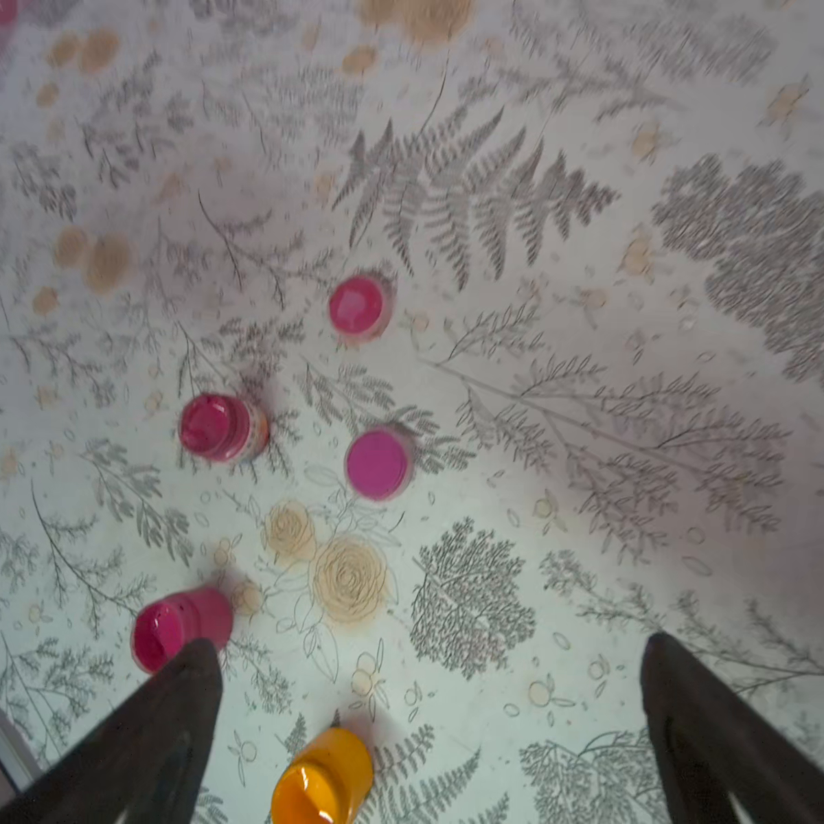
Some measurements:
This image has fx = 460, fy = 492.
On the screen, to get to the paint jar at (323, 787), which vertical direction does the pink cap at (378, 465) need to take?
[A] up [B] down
B

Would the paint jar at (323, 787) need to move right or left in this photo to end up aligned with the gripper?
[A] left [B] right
B

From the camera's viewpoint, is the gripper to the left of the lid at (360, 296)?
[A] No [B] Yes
A

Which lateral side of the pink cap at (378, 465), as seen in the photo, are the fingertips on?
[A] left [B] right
B

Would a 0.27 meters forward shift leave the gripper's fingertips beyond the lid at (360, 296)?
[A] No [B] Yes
B

